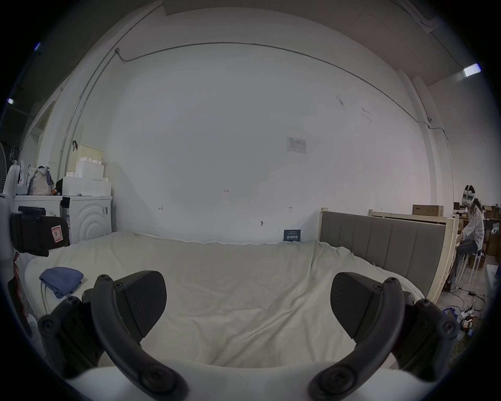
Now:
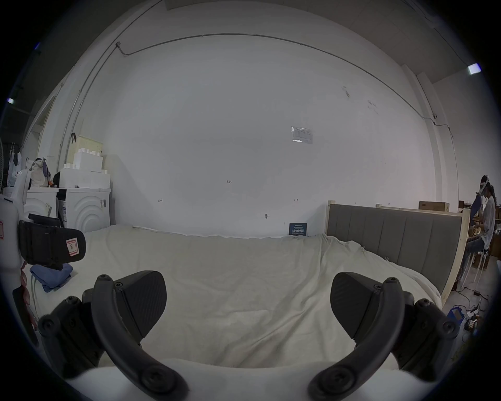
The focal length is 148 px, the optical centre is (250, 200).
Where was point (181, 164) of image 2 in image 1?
[180, 174]
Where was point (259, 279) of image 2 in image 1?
[255, 283]
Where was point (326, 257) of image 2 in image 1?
[316, 262]
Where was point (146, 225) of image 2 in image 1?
[147, 232]
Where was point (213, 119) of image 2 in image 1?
[211, 130]
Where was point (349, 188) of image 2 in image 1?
[342, 195]
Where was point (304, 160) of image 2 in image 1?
[298, 169]
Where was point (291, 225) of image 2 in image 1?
[286, 231]
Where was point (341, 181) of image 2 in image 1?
[334, 189]
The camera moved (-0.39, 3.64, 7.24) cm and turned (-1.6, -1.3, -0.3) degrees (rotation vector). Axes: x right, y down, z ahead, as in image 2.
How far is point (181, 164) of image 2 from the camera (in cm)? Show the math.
In image 1: (180, 174)
Lens distortion: too large to triangulate
Depth ≈ 122.1 cm
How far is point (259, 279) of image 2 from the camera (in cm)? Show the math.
In image 1: (255, 283)
Lens distortion: too large to triangulate
Depth ≈ 53.7 cm
